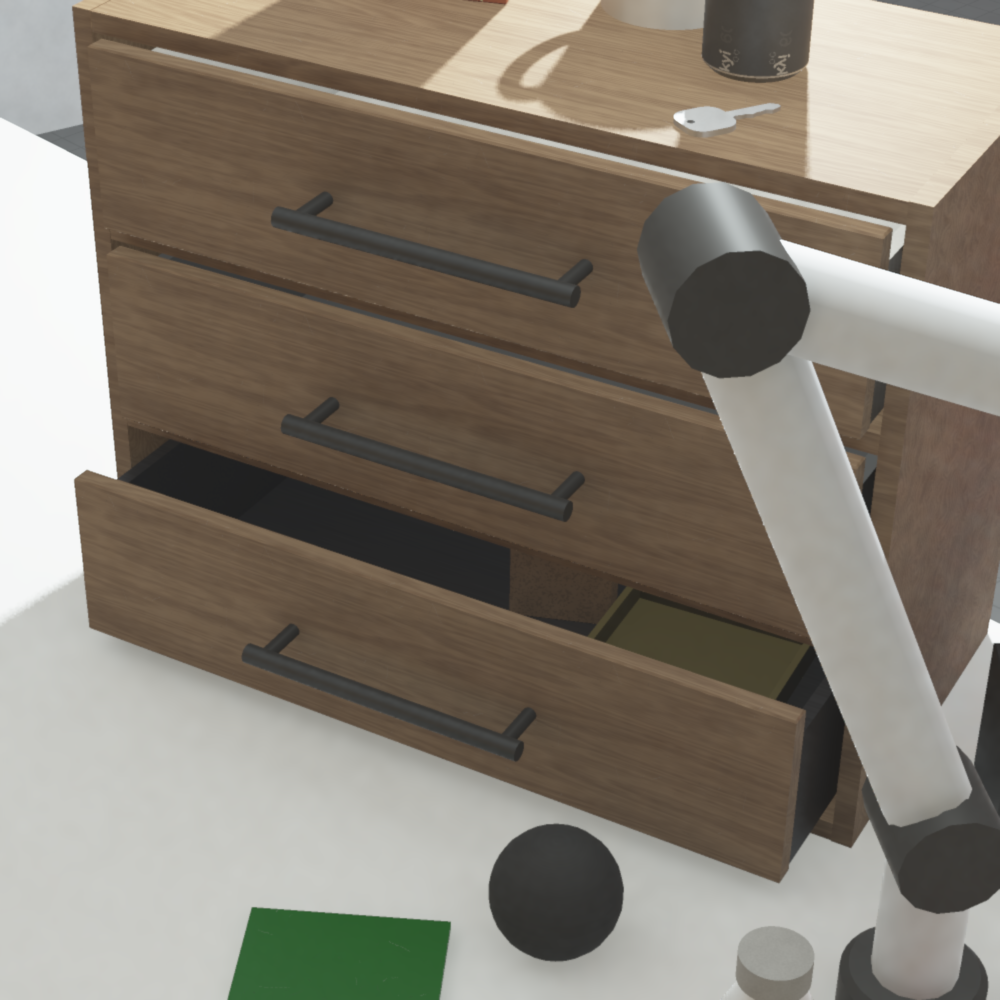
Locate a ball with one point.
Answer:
(556, 892)

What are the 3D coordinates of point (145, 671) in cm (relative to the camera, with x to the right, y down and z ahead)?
(-20.6, 10.0, 130.8)

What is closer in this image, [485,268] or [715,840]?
[485,268]

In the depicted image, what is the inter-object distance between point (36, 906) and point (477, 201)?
420 millimetres

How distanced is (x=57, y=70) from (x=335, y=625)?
2769mm

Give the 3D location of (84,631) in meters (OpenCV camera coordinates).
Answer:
(-0.247, 0.078, 1.340)

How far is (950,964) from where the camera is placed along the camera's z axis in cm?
104.2

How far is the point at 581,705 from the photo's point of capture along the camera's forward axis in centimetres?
115.3

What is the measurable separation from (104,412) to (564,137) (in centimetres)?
58.6

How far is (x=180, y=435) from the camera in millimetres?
1273

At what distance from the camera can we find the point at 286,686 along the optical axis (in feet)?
4.131

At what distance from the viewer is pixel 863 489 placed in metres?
1.086

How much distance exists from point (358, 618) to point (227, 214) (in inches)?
8.83

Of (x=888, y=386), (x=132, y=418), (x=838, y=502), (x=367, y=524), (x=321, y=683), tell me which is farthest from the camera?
(x=367, y=524)

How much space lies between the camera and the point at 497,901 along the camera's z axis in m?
1.092

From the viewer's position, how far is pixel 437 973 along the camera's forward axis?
43.36 inches

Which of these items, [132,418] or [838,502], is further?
[132,418]

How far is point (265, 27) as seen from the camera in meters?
1.154
